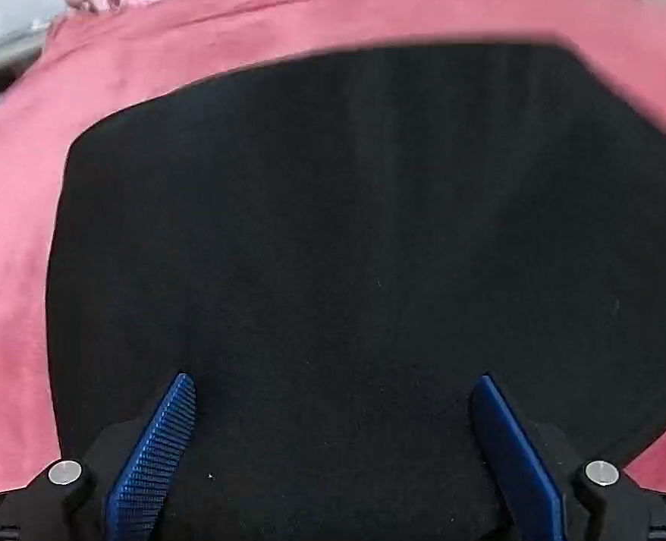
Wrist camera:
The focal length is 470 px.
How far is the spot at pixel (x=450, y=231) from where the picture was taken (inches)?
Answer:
Its depth is about 5.4 inches.
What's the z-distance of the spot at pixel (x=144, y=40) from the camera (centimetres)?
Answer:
56.9 centimetres from the camera.
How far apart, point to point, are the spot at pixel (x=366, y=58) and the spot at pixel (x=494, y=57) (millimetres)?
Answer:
My estimate is 64 millimetres.
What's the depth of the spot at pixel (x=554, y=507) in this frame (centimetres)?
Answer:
About 6.3 centimetres.
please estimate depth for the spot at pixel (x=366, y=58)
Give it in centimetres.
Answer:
Estimated at 20.2 centimetres.
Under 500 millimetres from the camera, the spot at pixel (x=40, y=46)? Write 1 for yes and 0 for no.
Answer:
0
